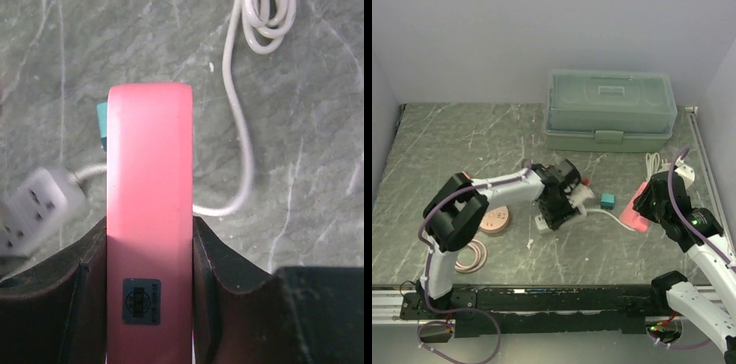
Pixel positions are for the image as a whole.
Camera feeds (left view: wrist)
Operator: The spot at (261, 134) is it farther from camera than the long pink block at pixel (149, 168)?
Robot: Yes
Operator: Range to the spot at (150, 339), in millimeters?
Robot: Depth: 110 millimeters.
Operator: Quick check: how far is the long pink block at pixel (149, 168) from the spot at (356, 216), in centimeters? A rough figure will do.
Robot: Somewhere around 22 centimeters.
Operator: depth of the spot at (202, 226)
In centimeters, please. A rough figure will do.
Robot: 13 centimeters.
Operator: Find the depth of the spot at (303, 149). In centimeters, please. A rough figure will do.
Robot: 28 centimeters from the camera.
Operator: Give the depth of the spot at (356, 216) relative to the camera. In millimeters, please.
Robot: Its depth is about 271 millimeters.
